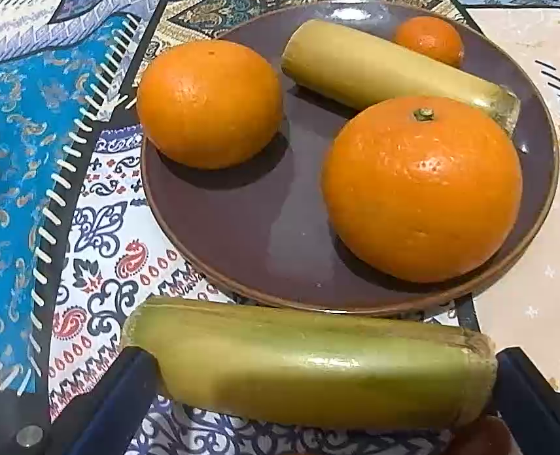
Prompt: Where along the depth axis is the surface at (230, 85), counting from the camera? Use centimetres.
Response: 14.9 centimetres

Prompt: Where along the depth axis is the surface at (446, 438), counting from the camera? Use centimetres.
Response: 11.2 centimetres

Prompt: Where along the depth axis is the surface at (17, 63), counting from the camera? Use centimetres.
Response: 26.5 centimetres

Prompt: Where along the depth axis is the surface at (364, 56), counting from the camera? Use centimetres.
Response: 16.4 centimetres

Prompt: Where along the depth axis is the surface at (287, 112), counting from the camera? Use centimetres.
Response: 19.4 centimetres

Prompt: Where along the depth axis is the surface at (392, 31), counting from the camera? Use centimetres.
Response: 20.9 centimetres

